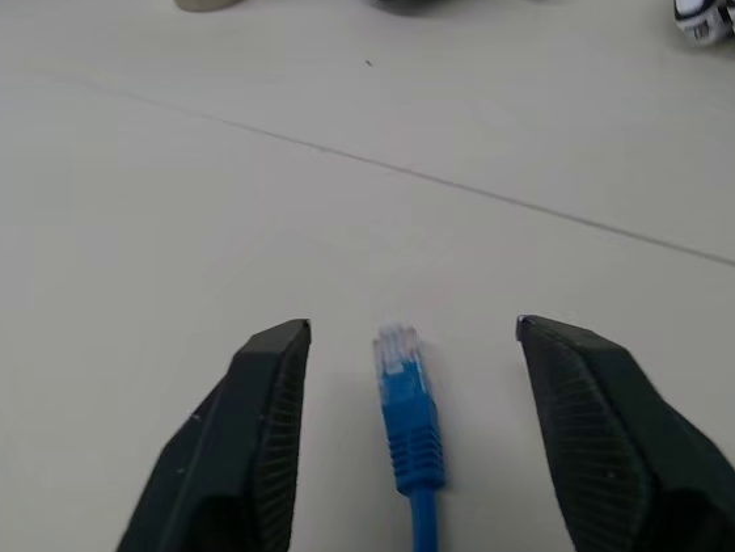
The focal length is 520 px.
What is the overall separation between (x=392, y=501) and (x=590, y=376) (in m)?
0.059

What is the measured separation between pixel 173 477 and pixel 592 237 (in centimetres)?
14.9

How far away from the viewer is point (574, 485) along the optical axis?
0.075m

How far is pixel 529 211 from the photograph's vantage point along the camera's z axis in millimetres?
179

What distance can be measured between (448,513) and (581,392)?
51 mm

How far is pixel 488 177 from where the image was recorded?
0.635 ft

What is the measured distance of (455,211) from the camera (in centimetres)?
18.2

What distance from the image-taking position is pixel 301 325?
96 mm

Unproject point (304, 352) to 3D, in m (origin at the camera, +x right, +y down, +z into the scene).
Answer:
(-0.012, 0.014, 0.097)

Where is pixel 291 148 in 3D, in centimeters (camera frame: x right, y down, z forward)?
(-3.2, -5.3, 21.5)

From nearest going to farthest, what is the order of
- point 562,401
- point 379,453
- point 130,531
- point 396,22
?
point 130,531
point 562,401
point 379,453
point 396,22

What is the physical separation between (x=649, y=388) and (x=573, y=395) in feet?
0.034

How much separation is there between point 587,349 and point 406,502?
0.057 meters

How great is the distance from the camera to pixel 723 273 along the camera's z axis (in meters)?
0.155

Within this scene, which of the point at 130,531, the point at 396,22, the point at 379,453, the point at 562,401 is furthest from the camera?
the point at 396,22

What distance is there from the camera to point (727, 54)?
23.9 cm

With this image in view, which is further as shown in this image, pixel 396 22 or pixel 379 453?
pixel 396 22

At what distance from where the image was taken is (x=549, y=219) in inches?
6.93

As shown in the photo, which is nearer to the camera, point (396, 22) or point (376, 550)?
point (376, 550)

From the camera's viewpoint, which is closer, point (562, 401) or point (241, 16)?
point (562, 401)

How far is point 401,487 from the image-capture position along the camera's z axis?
0.356 feet

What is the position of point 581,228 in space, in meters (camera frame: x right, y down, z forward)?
(0.071, -0.016, 0.172)
